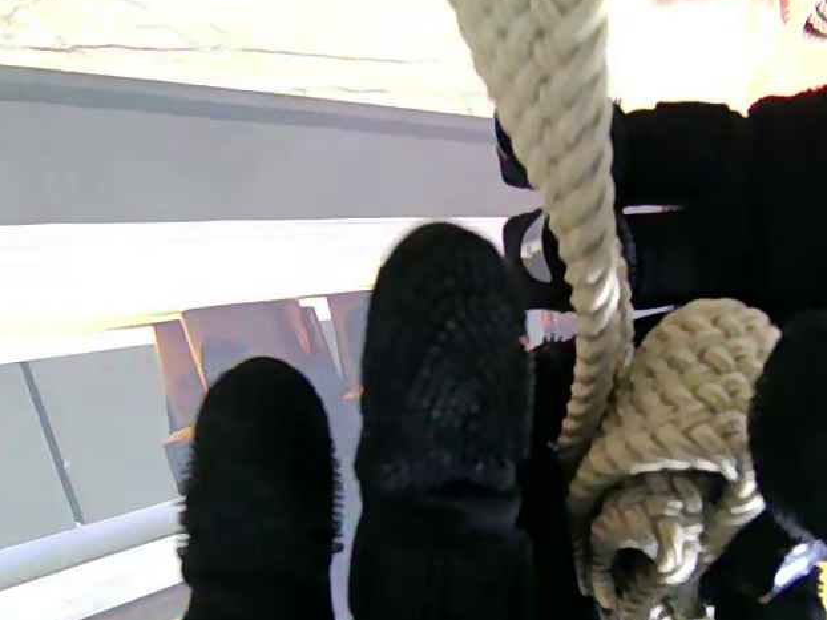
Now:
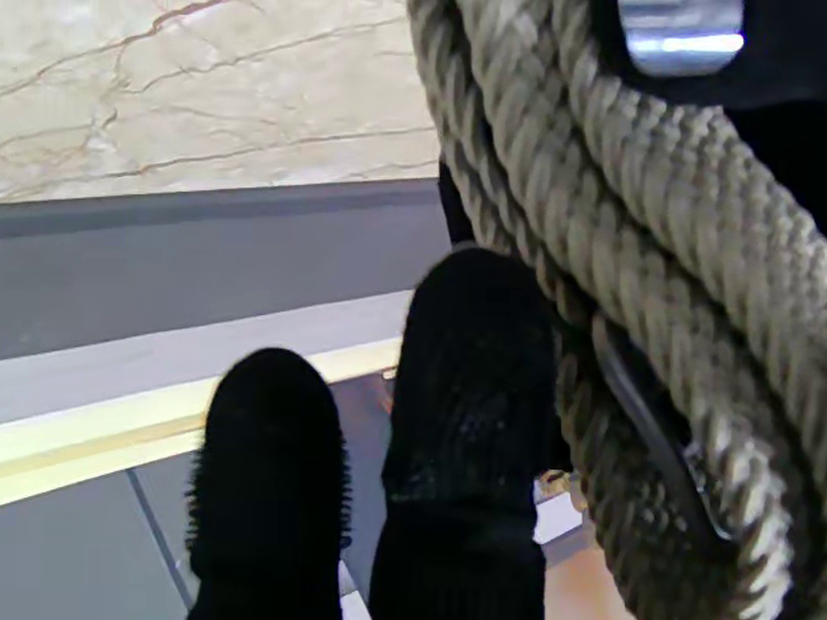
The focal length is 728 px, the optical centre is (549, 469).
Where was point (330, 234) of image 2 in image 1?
[263, 148]
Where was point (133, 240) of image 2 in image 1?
[51, 119]
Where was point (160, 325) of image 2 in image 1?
[71, 216]
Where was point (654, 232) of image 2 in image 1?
moved
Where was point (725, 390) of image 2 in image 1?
moved
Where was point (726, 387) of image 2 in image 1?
moved
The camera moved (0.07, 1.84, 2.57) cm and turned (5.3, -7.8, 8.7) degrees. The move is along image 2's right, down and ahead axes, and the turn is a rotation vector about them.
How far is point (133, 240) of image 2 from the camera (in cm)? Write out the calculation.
Match in image 1: (51, 119)
Lens distortion: small
Corrected for the turn = (51, 119) rotated by (-5.3, 7.8, -8.7) degrees = (162, 285)
Shift in y = 285 - 240 = 45 px
Pixels from centre = 285 - 469 = -184 px
Depth = (focal length * move down - pixels from centre * move ahead) / shift = (728 * 1.84 - (-184) * 2.57) / 45 = (1339.52 - (-472.88)) / 45 = 1812.4 / 45 = 40.3 cm
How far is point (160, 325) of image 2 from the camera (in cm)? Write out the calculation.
Match in image 1: (71, 216)
Lens distortion: small
Corrected for the turn = (71, 216) rotated by (-5.3, 7.8, -8.7) degrees = (186, 365)
Shift in y = 365 - 325 = 40 px
Pixels from centre = 365 - 469 = -104 px
Depth = (focal length * move down - pixels from centre * move ahead) / shift = (728 * 1.84 - (-104) * 2.57) / 40 = (1339.52 - (-267.28)) / 40 = 1606.8 / 40 = 40.2 cm
